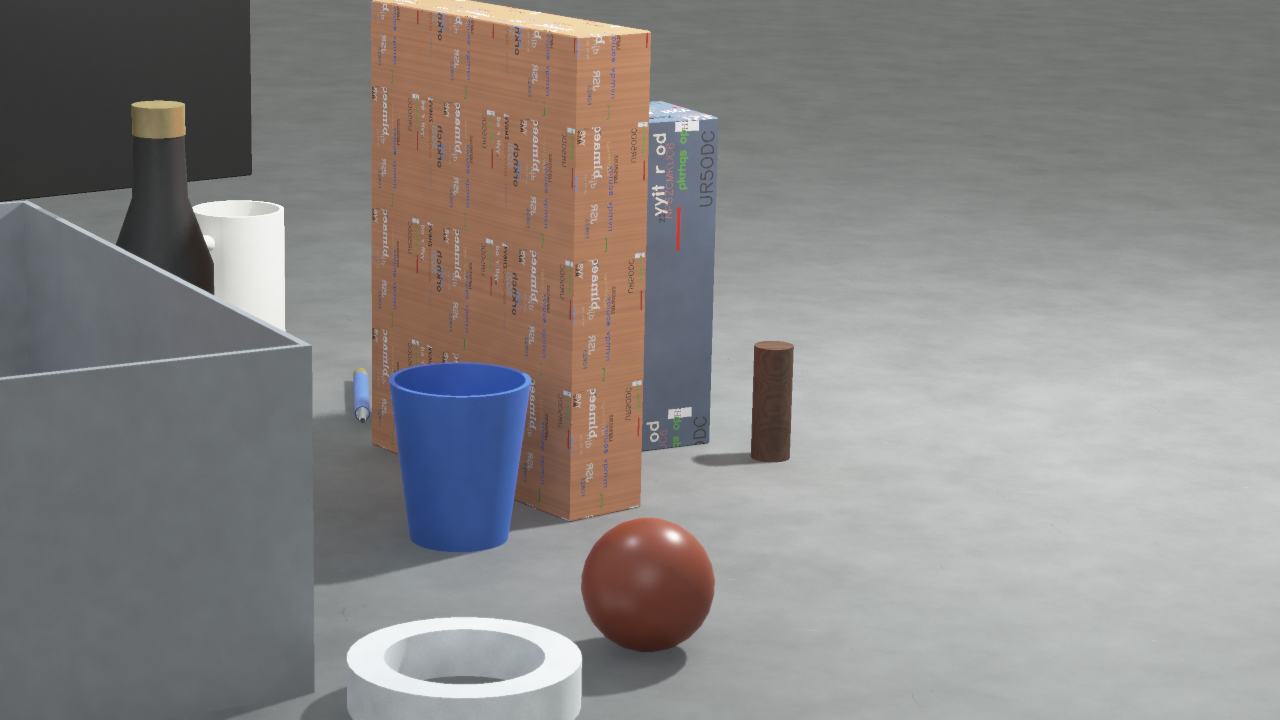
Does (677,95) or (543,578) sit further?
(677,95)

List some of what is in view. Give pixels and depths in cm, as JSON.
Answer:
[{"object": "cup", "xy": [459, 451], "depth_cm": 150.1}, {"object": "pen", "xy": [361, 394], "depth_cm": 181.5}]

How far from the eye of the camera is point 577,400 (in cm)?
156.6

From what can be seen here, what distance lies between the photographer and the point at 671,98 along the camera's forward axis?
322.0 cm

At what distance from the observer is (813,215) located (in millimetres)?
2522

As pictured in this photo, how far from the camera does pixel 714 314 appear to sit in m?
2.115

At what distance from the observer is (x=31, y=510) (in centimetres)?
121.3

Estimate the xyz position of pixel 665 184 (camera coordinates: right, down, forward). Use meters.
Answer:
(0.016, -0.108, 1.695)

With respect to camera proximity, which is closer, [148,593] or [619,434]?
[148,593]

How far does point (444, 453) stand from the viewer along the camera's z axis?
1.502 meters

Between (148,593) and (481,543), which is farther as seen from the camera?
(481,543)

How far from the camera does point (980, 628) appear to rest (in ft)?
4.650

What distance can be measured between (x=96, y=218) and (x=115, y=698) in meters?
1.238

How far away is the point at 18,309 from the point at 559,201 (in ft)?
1.079

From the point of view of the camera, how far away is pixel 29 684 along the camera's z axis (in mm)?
1230

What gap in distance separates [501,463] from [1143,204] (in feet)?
4.093

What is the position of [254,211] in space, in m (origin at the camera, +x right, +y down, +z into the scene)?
(-0.277, -0.107, 1.977)

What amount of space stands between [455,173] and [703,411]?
24.1 centimetres
